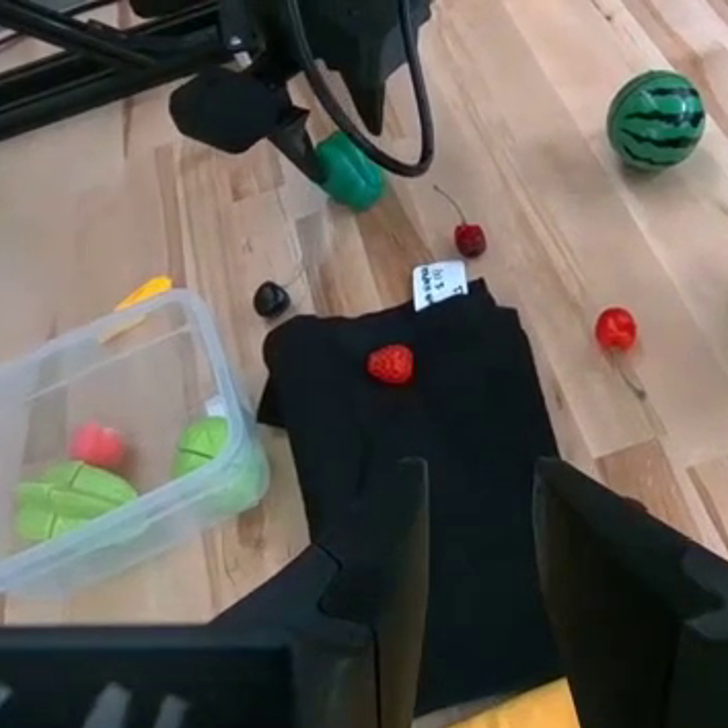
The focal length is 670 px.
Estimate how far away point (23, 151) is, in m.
0.604
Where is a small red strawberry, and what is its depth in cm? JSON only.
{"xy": [391, 365], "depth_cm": 39.8}
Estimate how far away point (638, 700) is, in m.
0.066
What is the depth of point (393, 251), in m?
0.469
